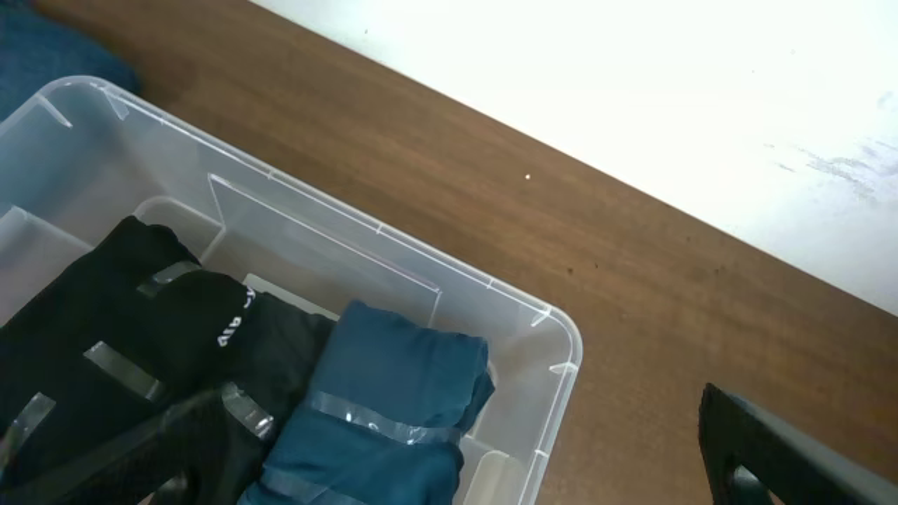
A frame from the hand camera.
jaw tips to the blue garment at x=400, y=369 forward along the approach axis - 183 mm
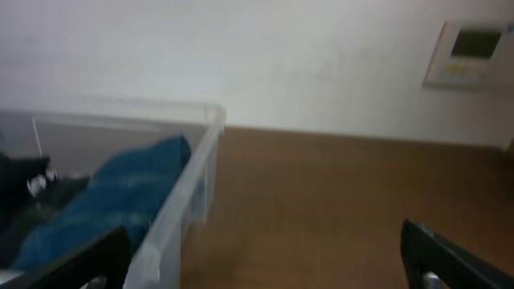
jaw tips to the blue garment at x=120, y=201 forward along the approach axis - 146 mm
